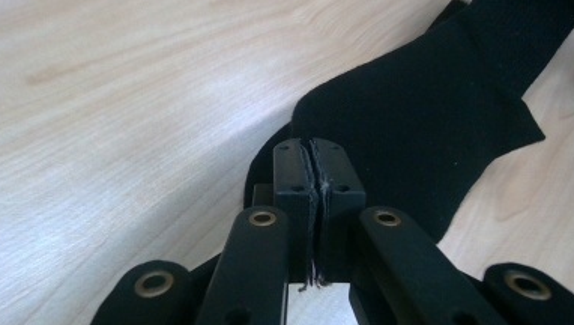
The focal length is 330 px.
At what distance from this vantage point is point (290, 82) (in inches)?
7.83

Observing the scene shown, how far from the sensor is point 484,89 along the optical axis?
22.7 cm

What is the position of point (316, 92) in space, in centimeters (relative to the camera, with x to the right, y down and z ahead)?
(1.7, -4.0, 18.7)

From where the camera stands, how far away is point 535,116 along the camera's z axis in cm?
24.7

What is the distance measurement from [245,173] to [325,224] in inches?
3.55

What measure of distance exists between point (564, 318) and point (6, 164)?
0.623ft

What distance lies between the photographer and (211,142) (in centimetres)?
16.9

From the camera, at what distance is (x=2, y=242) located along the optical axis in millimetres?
126

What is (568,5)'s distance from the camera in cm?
21.6

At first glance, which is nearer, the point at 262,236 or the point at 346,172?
the point at 262,236

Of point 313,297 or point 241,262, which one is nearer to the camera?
point 241,262

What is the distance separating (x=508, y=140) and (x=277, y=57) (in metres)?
0.163

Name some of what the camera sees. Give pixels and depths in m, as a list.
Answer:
- black cloth (421,118): 0.203 m

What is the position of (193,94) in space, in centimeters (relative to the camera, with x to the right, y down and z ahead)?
(-5.2, -3.8, 17.8)

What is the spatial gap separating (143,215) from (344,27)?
18.2 cm

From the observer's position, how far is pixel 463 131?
0.687 feet

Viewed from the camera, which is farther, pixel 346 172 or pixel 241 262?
pixel 346 172

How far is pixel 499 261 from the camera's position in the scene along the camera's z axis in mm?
185
